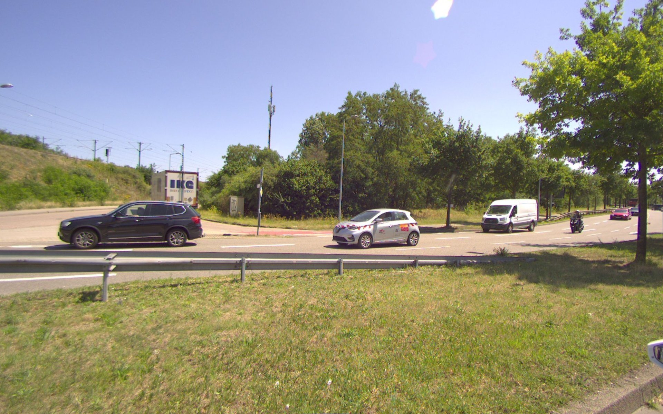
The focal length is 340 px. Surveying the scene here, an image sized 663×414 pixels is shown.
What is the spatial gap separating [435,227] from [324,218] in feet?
29.7

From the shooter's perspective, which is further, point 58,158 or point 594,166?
point 58,158

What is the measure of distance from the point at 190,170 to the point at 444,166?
21.0 meters

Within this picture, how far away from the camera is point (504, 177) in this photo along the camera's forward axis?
3252 cm

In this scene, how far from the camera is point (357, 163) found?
33551 mm

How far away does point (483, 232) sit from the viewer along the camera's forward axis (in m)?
22.5

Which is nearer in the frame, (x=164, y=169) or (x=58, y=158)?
(x=164, y=169)

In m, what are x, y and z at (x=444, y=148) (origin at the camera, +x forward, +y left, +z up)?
(26.50, -8.65, 4.59)

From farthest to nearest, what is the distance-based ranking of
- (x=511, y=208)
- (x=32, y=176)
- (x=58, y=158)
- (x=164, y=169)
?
(x=58, y=158)
(x=32, y=176)
(x=164, y=169)
(x=511, y=208)

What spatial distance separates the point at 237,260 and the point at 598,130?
8.84 meters

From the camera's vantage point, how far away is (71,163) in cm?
4638

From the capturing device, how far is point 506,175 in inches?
1272

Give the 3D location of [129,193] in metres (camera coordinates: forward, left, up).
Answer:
(51.66, 31.11, 2.32)

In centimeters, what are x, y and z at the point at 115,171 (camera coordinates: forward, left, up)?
(5615, 3616, 610)

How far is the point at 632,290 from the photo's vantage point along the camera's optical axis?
19.0 feet

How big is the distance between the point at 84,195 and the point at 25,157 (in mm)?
8425

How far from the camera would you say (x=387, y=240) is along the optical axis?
14130 mm

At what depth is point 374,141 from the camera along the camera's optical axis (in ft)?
127

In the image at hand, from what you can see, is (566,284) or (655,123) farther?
(655,123)

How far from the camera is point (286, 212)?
31.6m

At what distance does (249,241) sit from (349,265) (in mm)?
7907

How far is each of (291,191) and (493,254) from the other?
23313 millimetres

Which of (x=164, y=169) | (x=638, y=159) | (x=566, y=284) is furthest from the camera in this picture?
(x=164, y=169)
